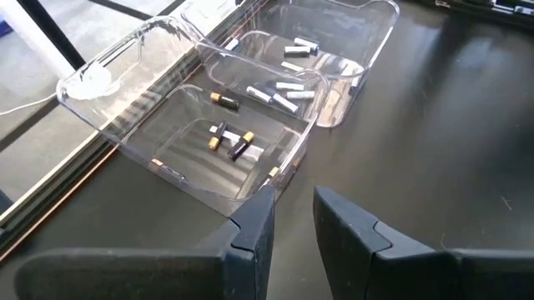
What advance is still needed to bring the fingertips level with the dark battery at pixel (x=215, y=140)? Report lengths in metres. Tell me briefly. It's 0.246 m.
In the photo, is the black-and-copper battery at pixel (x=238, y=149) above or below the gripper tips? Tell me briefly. In the photo, the black-and-copper battery at pixel (x=238, y=149) is above the gripper tips.
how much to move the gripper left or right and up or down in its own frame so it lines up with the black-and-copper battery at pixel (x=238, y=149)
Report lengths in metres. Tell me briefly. Shift 0.052 m to the left and 0.062 m down.
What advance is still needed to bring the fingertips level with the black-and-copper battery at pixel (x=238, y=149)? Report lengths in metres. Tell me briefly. It's 0.238 m.
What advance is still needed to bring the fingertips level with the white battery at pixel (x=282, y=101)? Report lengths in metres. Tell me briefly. It's 0.295 m.
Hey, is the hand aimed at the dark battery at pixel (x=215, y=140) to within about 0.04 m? no
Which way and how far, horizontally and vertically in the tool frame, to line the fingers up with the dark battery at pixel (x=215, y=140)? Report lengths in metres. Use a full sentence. It's 0.082 m to the left and 0.052 m down in the gripper's frame.
